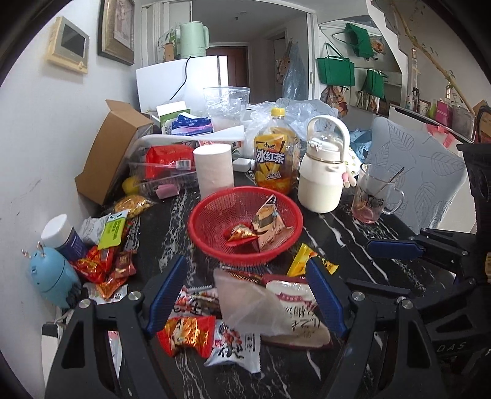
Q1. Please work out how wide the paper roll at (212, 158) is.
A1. 71 mm

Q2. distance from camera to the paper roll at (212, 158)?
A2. 335 mm

